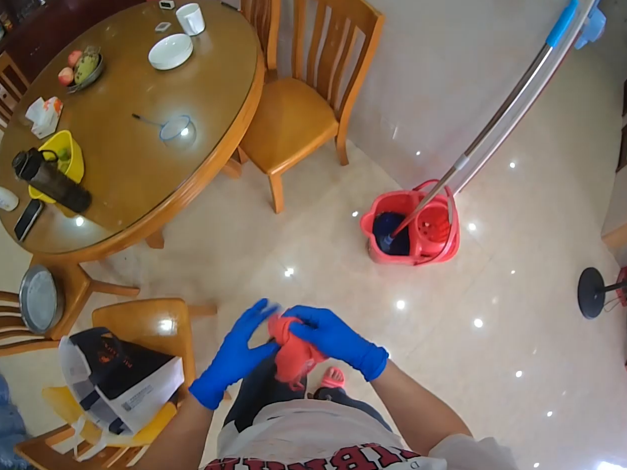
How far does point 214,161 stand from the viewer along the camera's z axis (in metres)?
0.80

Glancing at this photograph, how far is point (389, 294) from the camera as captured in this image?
145.0 centimetres

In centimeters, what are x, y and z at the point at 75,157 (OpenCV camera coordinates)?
(-68.7, -21.6, 67.7)

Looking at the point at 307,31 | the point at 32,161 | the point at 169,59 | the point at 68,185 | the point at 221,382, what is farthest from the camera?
the point at 307,31

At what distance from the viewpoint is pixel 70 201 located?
2.183ft

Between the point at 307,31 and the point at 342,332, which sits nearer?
the point at 342,332

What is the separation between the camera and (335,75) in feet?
3.54

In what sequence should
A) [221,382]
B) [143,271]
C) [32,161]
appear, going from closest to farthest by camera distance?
[221,382] → [32,161] → [143,271]

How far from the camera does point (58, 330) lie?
92.7 centimetres

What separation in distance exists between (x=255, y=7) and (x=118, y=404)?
162.7 cm

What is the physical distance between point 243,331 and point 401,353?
113.7cm

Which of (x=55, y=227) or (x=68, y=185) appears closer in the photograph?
(x=68, y=185)

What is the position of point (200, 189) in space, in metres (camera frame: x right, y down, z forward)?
(-0.308, -0.122, 0.794)

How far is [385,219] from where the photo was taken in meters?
1.33

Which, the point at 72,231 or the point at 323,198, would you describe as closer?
the point at 72,231

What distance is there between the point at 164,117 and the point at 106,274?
45.30 inches

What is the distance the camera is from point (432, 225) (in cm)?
129.4

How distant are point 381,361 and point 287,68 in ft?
4.72

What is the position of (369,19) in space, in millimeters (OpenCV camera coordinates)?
(187, -630, 740)

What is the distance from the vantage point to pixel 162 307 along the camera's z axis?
956 mm

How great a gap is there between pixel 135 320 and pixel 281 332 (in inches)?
31.66

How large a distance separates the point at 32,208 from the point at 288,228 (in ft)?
3.68

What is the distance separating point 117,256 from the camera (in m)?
1.46
